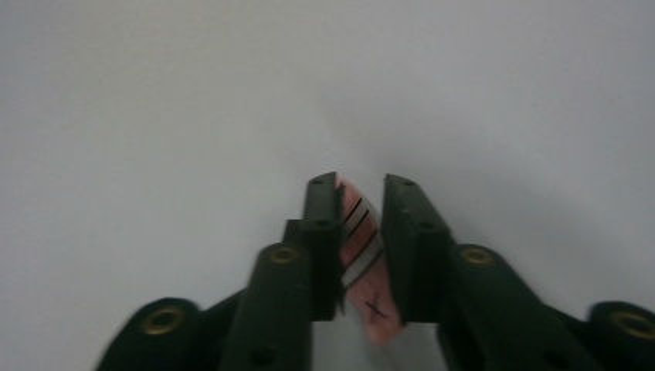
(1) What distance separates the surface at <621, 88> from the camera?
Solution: The depth is 13.7cm.
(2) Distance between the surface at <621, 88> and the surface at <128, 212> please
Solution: Approximately 20.3cm.
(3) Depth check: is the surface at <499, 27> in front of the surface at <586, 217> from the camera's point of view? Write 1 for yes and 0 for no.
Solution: 0
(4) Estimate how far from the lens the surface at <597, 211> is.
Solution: Estimated at 11.6cm.
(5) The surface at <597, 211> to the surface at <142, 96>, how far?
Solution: It comes to 18.9cm.
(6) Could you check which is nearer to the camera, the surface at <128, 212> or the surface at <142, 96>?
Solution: The surface at <128, 212>, I think.
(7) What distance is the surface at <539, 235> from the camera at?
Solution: The camera is 11.4cm from the surface at <539, 235>.
